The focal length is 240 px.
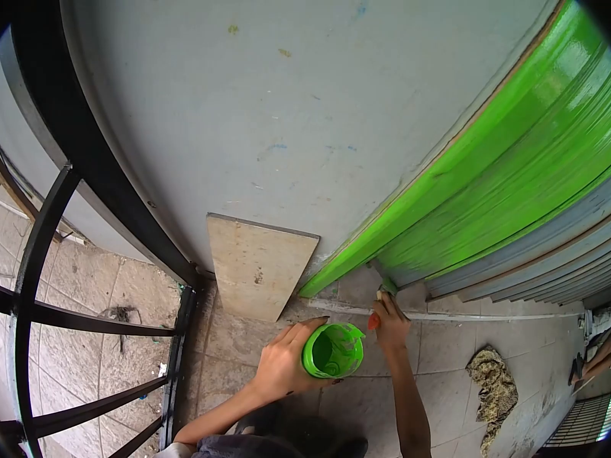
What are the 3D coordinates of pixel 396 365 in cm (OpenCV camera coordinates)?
(18.4, 27.1, 38.9)

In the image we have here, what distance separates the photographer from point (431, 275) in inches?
16.83

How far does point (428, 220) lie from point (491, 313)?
646 millimetres

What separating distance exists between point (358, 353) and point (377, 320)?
0.135 metres

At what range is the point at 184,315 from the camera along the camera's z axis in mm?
425

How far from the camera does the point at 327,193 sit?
19.1cm

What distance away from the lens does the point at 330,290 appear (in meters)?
0.569

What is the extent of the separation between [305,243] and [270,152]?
13.3cm

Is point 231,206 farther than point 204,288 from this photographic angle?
No

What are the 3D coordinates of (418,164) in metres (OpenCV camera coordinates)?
(0.077, -0.044, 0.143)

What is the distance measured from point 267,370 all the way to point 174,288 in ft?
1.165

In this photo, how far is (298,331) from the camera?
297 millimetres

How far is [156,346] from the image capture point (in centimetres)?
42.4

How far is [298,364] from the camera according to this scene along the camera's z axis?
0.274 metres

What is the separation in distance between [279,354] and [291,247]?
14.3 centimetres

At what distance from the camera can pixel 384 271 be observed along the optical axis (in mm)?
549

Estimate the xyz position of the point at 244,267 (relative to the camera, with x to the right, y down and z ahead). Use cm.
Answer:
(-8.5, 5.4, 31.8)

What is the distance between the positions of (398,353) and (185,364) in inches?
18.47

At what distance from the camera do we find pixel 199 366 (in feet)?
1.433
